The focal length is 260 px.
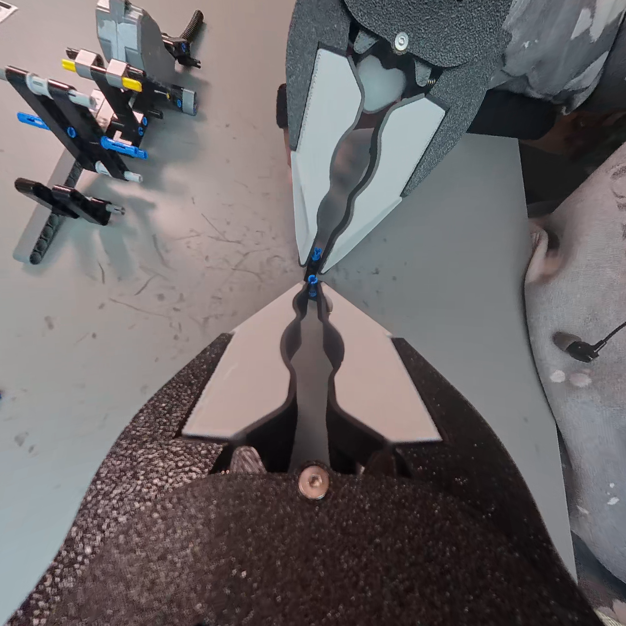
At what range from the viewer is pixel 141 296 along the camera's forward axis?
0.153 m

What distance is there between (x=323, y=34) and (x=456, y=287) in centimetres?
16.8

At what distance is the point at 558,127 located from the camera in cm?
141.2

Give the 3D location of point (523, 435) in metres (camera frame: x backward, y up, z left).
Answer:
(-0.170, -0.079, -0.136)

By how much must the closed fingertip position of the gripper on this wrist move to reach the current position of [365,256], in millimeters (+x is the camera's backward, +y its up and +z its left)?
(-40, 27, -39)

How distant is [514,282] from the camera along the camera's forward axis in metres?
0.211

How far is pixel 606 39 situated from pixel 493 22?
8.16 inches

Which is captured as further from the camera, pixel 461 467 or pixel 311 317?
pixel 311 317

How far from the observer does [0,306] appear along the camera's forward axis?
0.452 ft

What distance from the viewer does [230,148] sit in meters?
0.200

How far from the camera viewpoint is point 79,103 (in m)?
0.117

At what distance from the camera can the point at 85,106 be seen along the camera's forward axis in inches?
4.84

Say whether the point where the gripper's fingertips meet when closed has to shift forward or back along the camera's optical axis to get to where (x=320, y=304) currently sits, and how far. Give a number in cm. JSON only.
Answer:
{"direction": "back", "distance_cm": 2.6}

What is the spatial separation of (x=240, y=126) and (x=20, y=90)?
12.8cm

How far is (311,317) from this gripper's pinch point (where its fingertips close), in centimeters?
2.4

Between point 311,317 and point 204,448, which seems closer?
point 204,448

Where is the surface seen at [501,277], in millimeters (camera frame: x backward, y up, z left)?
(-210, 28, -151)

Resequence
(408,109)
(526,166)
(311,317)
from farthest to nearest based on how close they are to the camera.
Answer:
(526,166), (311,317), (408,109)

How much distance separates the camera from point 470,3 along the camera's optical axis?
0.345ft

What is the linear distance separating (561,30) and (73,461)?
1.357 ft

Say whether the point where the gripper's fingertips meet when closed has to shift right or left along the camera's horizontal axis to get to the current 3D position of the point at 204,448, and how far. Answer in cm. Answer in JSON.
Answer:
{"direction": "left", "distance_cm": 2.5}

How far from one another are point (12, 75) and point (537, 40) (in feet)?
1.066

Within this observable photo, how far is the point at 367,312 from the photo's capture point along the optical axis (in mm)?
178

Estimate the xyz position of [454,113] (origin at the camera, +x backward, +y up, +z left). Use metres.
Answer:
(-0.126, 0.095, -0.068)

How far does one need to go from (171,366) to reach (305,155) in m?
0.133

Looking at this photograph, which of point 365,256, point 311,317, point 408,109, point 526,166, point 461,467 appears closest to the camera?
point 461,467
